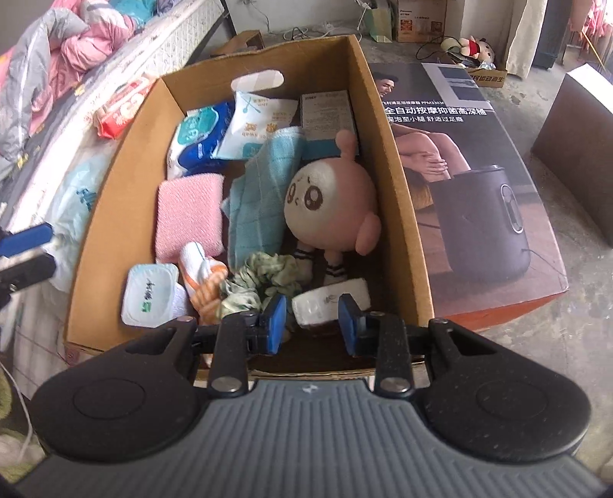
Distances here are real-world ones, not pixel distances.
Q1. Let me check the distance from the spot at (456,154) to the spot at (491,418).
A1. Approximately 0.441 m

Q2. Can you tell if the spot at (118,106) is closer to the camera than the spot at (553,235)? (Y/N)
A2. N

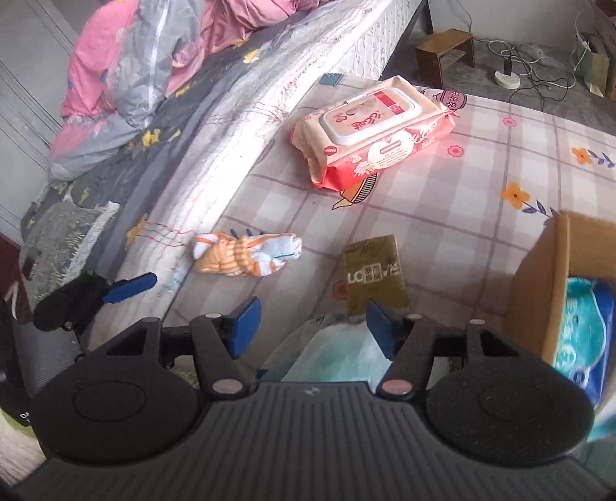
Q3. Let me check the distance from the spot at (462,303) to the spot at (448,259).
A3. Approximately 0.048 m

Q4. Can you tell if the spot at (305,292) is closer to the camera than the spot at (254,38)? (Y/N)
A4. Y

